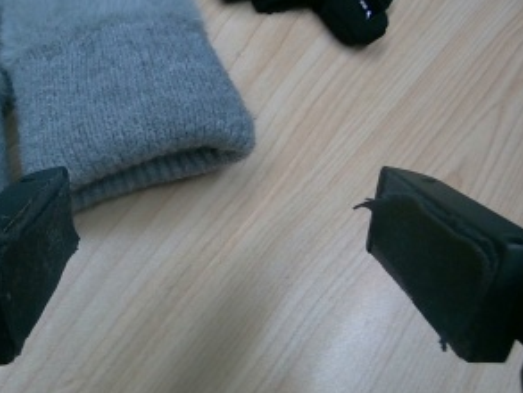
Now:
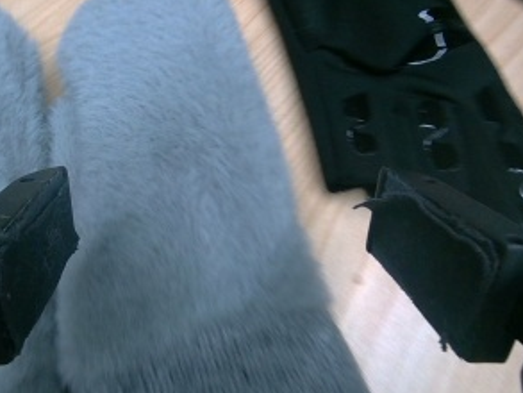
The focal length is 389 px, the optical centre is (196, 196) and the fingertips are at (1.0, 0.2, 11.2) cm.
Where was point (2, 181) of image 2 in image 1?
out of view
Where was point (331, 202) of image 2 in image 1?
[225, 9]
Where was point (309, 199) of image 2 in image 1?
[208, 7]
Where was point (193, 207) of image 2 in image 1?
out of view
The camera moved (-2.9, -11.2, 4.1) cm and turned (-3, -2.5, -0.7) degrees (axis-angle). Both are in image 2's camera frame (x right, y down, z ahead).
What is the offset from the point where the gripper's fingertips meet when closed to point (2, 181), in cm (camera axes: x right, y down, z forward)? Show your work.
In image 1: out of view, so can't triangulate
Depth ~ 12.6 cm
Right of the camera = (x - centre x) * depth / focal length = (2 - 196) * 12.6 / 389 = -6.3 cm
Down from the camera = (y - centre y) * depth / focal length = (181 - 196) * 12.6 / 389 = -0.5 cm
From the fingertips = (right, down, depth) - fingertips = (-6.3, -0.5, 12.6) - (1.0, 0.2, 11.2) = (-7.3, -0.7, 1.4) cm
If I closed now, would that point be between the fingertips? no
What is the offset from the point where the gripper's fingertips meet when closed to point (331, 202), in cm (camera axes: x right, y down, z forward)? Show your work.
In image 1: (225, 9)
Lens distortion: small
Corrected for the turn = (225, 9) rotated by (3, 2.5, 0.7) degrees = (246, -17)
Shift in y = -17 - 202 = -219 px
Pixels from centre = -17 - 196 = -213 px
Depth = (focal length * move down - pixels from centre * move ahead) / shift = (389 * (-11.2) - (-213) * 4.1) / (-219) = (-4356.8 - (-873.3)) / (-219) = -3483.5 / (-219) = 15.9 cm
Right of the camera = (x - centre x) * depth / focal length = (331 - 196) * 15.9 / 389 = 5.5 cm
Down from the camera = (y - centre y) * depth / focal length = (202 - 196) * 15.9 / 389 = 0.2 cm
From the fingertips = (right, down, depth) - fingertips = (5.5, 0.2, 15.9) - (1.0, 0.2, 11.2) = (4.5, 0.0, 4.7) cm
If I closed now, would that point be between the fingertips? no
